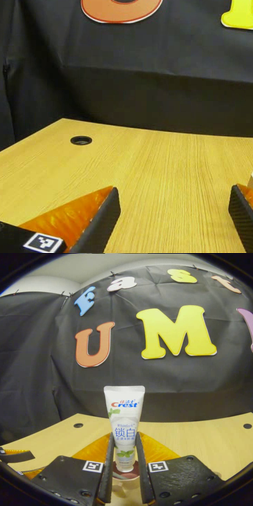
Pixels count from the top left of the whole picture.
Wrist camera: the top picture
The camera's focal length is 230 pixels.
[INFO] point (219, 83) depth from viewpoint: 54.8 centimetres.
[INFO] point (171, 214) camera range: 28.7 centimetres.
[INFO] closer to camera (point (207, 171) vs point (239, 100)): Point (207, 171).
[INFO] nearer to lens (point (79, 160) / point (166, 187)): Point (166, 187).
